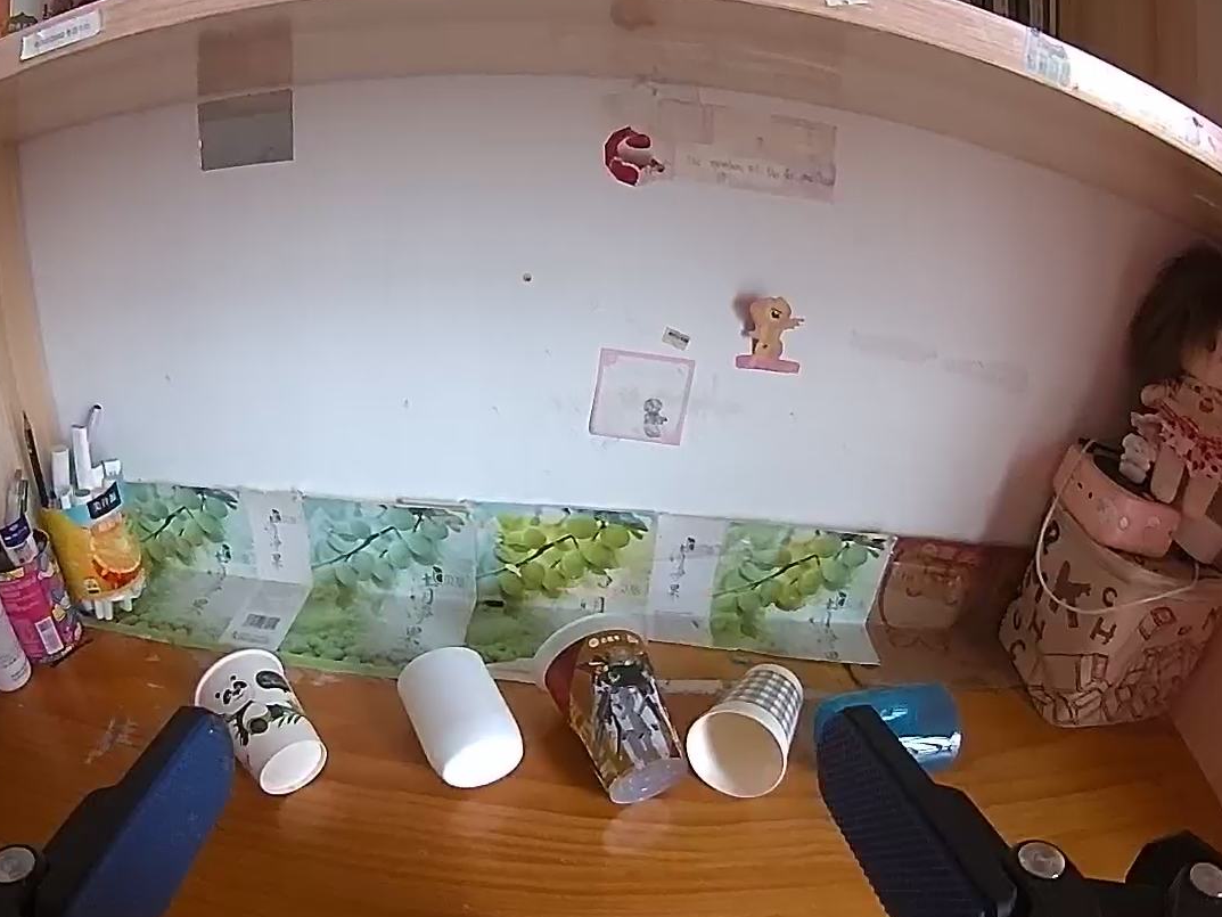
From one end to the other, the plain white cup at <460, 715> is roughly 103 mm.
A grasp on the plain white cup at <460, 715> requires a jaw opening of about 65 mm.
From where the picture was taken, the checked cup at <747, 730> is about 440 mm away.
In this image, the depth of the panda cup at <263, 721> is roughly 423 mm.
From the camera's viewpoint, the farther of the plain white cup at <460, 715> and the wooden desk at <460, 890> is the plain white cup.
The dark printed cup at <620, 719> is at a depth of 432 mm.
